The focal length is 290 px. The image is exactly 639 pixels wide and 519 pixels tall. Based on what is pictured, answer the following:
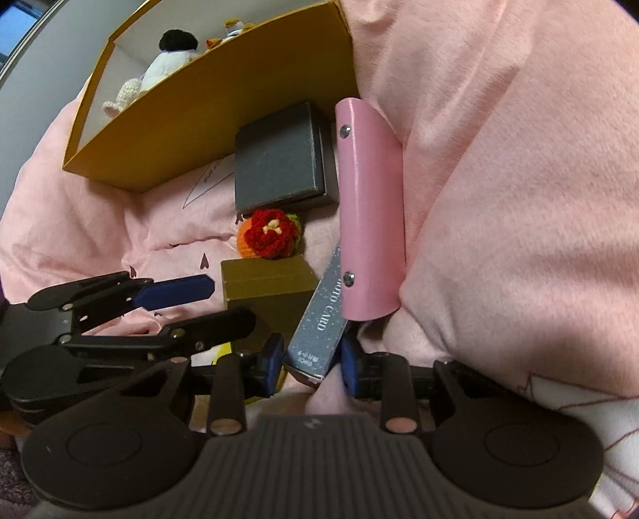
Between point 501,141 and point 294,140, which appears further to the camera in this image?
point 294,140

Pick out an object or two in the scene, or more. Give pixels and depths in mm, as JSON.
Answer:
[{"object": "yellow box", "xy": [224, 92], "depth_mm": 179}, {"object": "grey photo card box", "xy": [322, 325], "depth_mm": 126}]

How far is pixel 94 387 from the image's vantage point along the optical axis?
8.4 centimetres

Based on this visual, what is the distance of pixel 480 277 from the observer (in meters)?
0.082

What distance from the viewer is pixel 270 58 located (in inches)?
6.01

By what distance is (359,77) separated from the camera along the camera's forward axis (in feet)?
0.522

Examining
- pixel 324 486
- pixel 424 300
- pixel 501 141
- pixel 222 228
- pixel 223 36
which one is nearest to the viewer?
pixel 324 486

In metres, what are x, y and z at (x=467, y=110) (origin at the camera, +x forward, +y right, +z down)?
(0.096, 0.062, -0.063)

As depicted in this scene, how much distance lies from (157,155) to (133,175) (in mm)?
52

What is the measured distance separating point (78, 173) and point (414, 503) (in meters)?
0.359

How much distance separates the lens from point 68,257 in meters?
0.237

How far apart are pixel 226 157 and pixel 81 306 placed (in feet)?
0.617

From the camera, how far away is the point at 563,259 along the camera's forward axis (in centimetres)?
5.5

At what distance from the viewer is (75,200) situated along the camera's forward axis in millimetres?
250

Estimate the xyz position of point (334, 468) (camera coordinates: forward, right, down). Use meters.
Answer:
(0.045, 0.004, 0.036)

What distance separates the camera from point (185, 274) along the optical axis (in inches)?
10.30

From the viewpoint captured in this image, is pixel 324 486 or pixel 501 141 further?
pixel 501 141

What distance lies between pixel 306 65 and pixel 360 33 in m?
0.043
